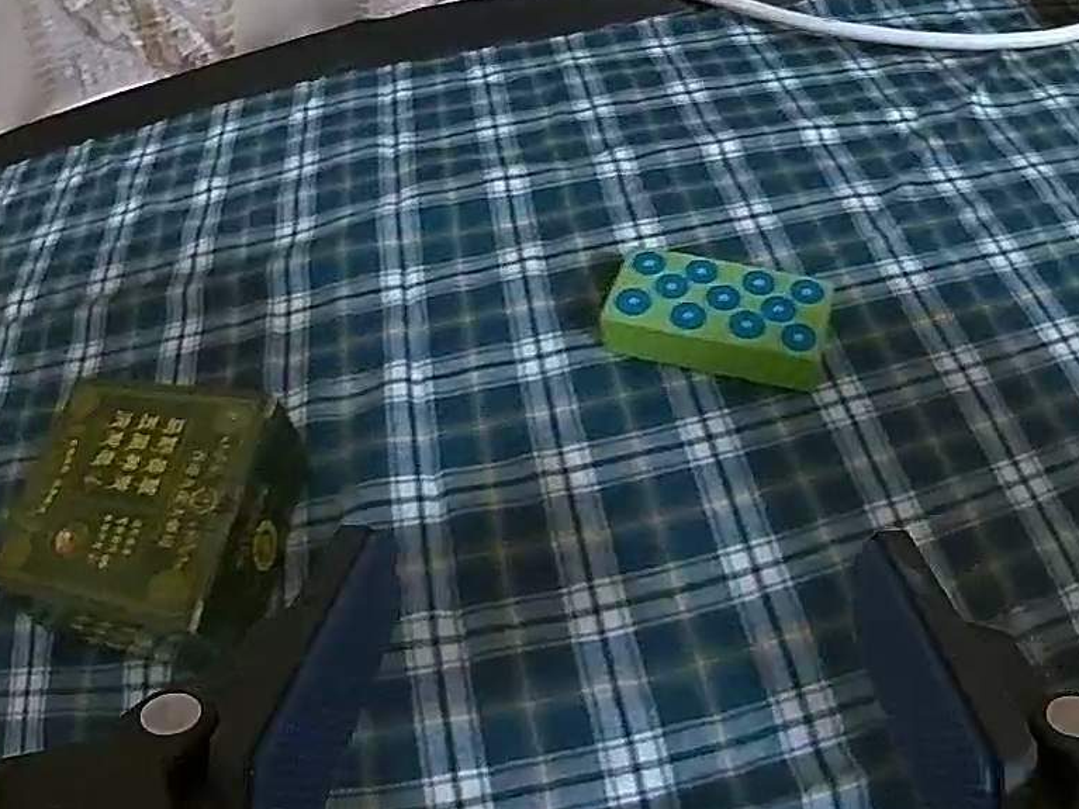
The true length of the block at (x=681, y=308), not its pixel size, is 6.1 cm.
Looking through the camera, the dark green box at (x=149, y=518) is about 17.5 cm away.
